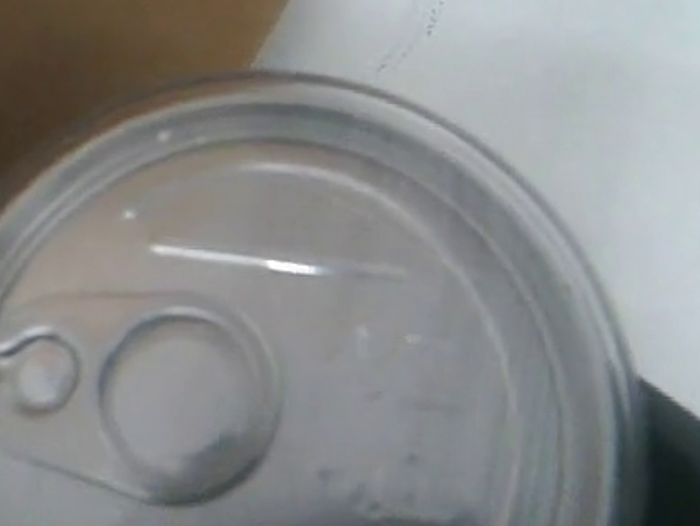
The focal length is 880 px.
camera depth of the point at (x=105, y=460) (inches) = 3.4
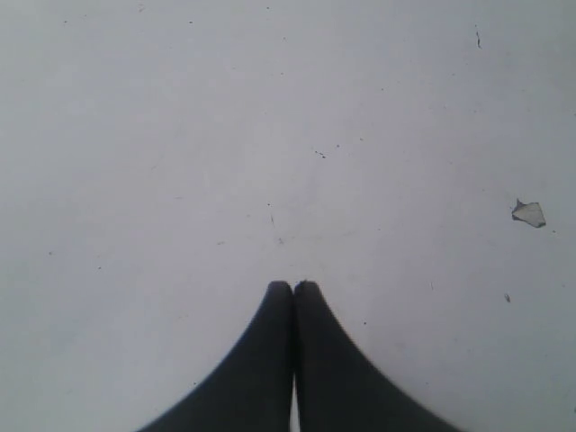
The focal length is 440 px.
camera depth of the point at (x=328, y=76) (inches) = 14.1
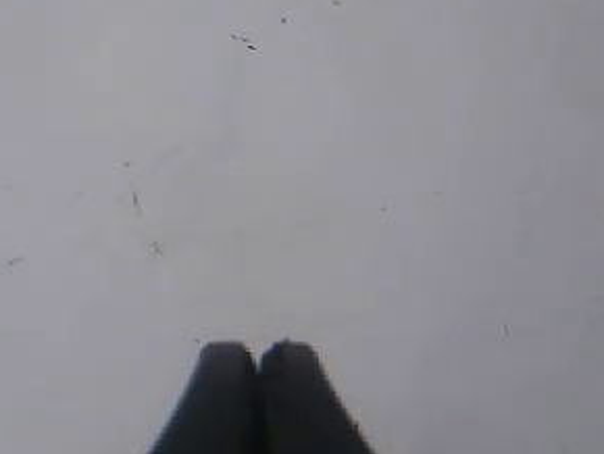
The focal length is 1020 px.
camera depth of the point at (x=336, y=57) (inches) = 11.7
